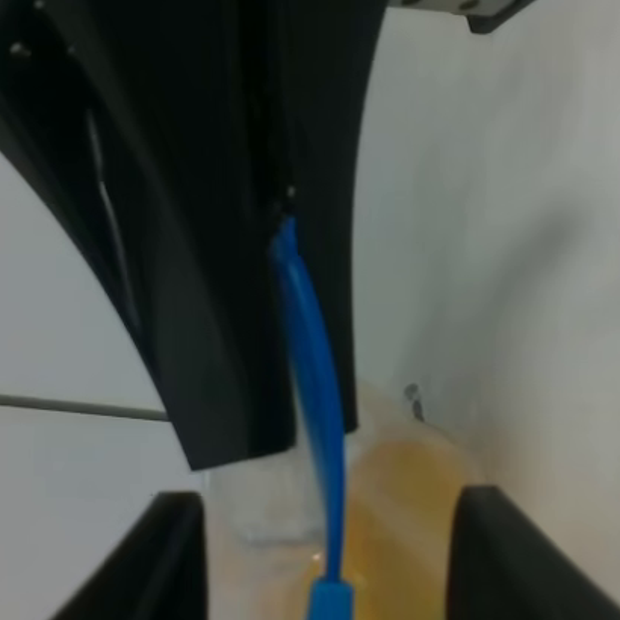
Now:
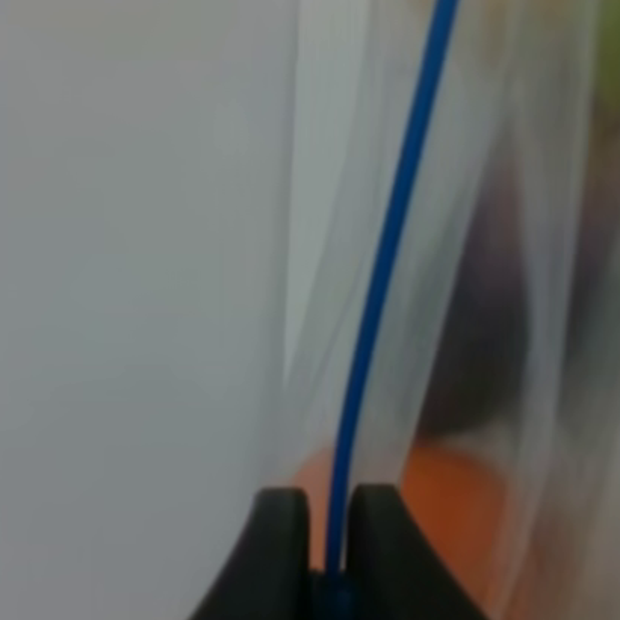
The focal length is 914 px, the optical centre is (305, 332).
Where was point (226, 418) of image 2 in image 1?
out of view
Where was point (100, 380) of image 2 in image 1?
out of view
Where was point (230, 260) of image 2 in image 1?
out of view
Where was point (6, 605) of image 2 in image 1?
out of view
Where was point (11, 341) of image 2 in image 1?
out of view
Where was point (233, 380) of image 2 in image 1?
out of view
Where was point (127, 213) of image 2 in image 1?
out of view
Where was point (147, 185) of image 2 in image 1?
out of view
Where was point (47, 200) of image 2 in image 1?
out of view
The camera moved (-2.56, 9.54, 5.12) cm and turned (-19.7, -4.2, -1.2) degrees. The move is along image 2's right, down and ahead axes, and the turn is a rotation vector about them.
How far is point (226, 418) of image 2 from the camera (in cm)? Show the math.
In image 1: out of view, so can't triangulate
Depth by eye: about 40.1 cm
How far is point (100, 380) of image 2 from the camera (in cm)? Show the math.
In image 1: out of view, so can't triangulate
Depth by eye: about 40.8 cm
